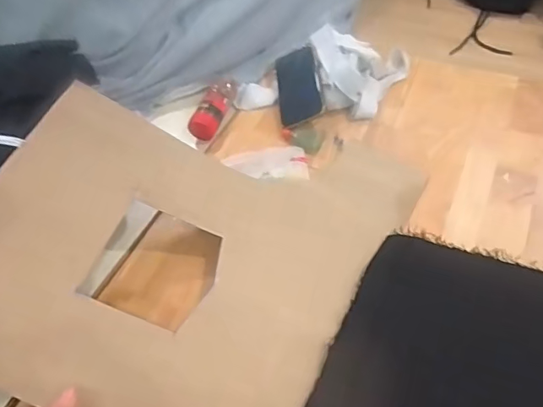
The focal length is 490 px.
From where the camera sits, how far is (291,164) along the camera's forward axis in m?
0.663

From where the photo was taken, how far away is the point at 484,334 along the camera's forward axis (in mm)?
457

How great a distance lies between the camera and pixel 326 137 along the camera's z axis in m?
0.693

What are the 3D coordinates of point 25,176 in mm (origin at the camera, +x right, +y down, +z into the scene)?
(-255, -30, 535)

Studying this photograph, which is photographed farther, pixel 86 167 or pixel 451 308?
pixel 86 167

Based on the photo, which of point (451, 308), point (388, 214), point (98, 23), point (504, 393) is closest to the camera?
point (504, 393)

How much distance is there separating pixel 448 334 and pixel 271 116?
1.365 feet

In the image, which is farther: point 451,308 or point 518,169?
point 518,169

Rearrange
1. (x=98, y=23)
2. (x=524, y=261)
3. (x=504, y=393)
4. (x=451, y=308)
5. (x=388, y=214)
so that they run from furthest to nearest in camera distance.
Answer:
(x=98, y=23)
(x=388, y=214)
(x=524, y=261)
(x=451, y=308)
(x=504, y=393)

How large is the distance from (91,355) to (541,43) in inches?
31.75

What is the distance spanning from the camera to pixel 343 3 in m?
0.863

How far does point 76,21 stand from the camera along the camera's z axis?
74.6cm

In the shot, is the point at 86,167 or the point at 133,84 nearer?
the point at 86,167

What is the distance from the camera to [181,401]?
49.6 cm

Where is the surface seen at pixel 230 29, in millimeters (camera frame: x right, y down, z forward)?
(-66, -292, 804)

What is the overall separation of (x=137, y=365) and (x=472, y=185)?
1.463 ft

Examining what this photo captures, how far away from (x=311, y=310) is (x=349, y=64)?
370 millimetres

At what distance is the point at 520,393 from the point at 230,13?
68.0cm

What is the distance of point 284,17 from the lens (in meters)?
0.831

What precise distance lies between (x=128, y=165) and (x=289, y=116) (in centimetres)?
24.7

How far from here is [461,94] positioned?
27.85 inches

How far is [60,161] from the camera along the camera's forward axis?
550mm

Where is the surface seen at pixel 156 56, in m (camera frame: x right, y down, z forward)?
(-0.179, -0.233, 0.774)
